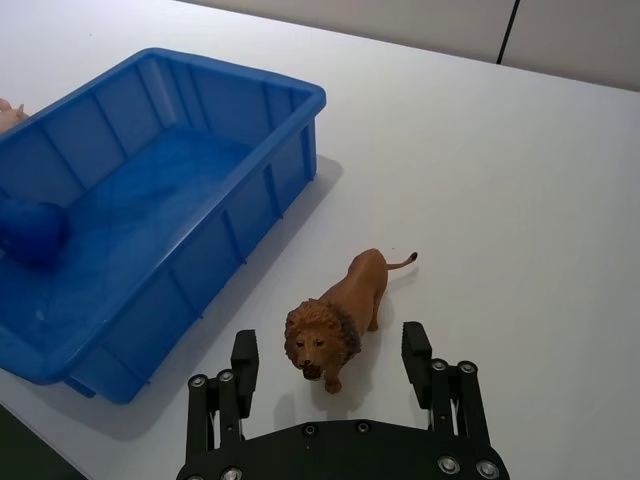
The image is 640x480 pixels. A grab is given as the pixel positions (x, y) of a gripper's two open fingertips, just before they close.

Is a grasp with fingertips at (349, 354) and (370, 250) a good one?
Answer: No

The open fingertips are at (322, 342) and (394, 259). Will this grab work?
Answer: No

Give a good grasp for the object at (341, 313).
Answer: [[308, 289], [388, 338]]

